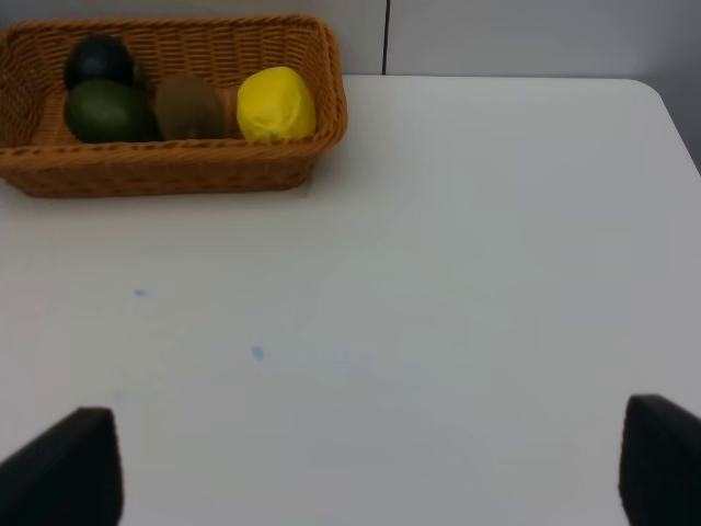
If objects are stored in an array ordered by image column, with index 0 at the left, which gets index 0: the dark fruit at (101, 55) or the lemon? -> the dark fruit
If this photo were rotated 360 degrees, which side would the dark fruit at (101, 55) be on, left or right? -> left
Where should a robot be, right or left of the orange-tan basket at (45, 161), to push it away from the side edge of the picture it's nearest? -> left
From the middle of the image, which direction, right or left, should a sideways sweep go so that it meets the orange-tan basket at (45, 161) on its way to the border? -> left
